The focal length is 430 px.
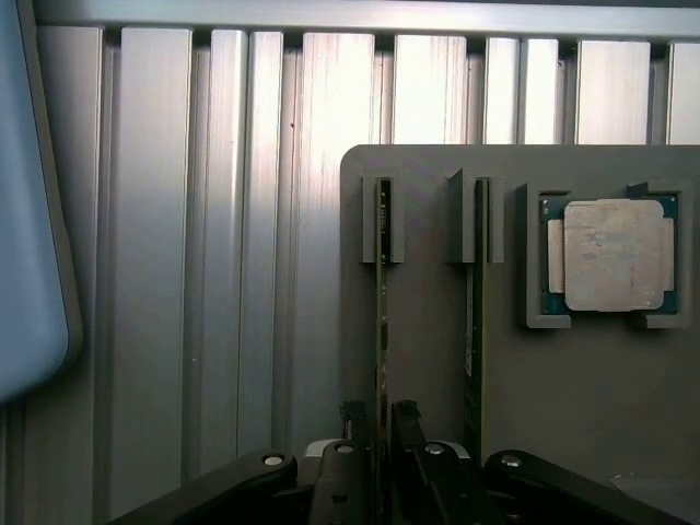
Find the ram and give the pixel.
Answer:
(382, 306)

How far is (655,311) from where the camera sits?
0.168m

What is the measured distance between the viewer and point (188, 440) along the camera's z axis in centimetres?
18.8

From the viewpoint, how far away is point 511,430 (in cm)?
17.9

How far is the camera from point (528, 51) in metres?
0.185

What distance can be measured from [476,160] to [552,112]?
0.043m

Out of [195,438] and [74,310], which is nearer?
[74,310]

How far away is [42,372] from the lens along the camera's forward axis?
15.5cm

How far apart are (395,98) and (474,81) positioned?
36 mm

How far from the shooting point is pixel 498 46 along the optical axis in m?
0.186

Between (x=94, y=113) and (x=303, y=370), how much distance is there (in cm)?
14.5

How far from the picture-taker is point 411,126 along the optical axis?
185 mm

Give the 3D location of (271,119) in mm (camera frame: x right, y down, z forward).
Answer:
(-34, -65, 188)

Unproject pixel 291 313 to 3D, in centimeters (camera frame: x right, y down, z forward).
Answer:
(-2.5, 2.0, 18.8)

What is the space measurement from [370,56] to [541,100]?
0.077m

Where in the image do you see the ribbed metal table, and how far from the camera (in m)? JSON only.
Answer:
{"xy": [219, 273], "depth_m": 0.187}

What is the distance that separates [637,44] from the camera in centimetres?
18.4

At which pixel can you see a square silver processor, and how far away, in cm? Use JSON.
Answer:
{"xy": [613, 255], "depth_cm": 16.5}
